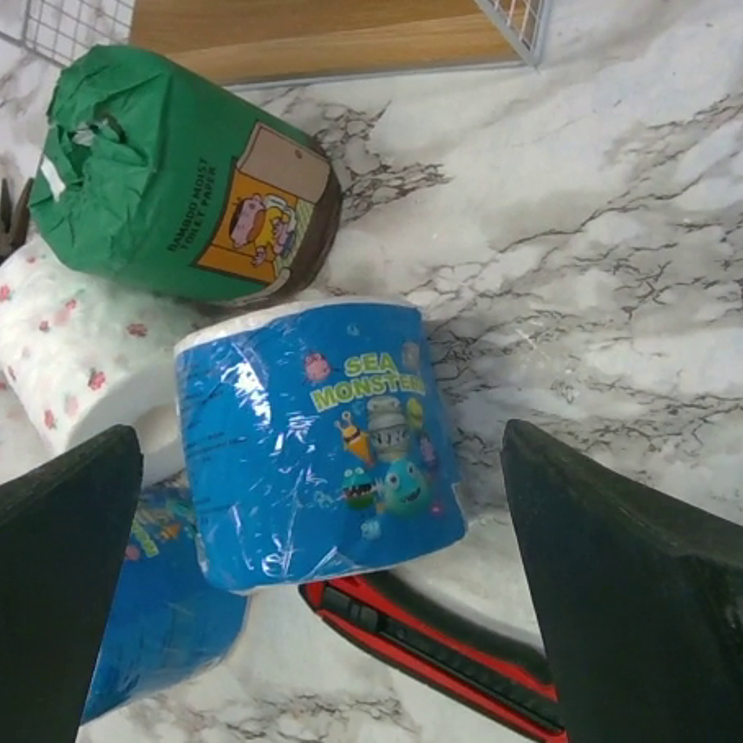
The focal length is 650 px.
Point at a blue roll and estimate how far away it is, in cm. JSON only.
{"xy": [316, 431], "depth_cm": 23.1}
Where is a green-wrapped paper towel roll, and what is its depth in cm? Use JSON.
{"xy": [174, 190], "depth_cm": 26.3}
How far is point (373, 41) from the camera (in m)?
0.33
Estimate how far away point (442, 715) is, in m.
0.30
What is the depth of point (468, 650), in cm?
27.9
